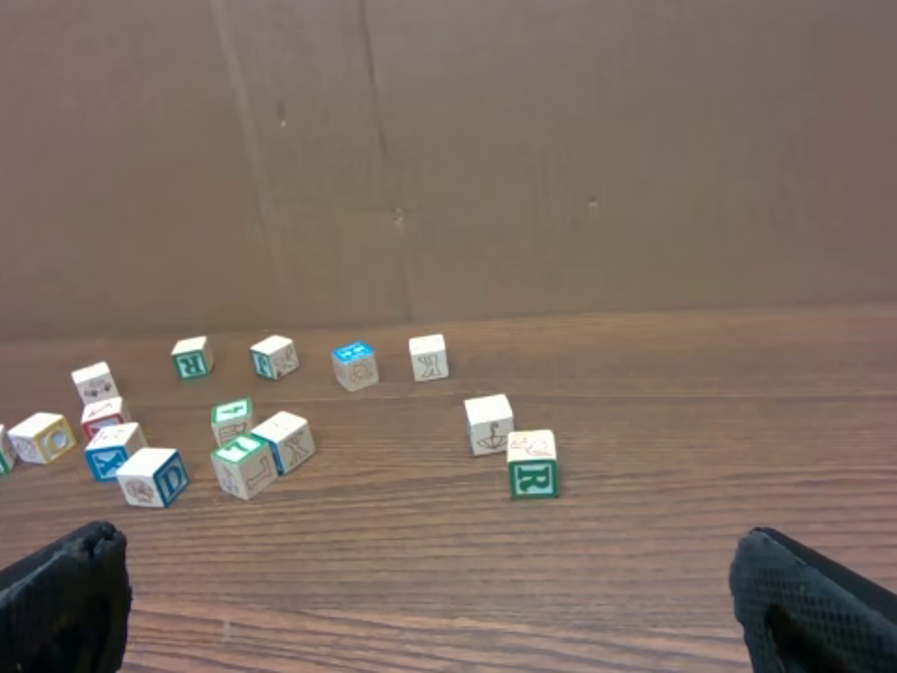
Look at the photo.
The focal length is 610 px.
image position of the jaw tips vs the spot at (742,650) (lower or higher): higher
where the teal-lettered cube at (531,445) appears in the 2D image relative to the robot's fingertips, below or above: above
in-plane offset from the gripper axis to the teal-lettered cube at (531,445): 52 mm right / 149 mm down
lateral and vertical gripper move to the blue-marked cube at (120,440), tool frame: 246 mm left / 190 mm down
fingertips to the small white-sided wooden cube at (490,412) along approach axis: 287 mm
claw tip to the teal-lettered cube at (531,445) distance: 290 mm
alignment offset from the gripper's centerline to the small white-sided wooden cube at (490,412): 30 mm right / 152 mm down
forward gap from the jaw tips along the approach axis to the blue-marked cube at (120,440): 306 mm
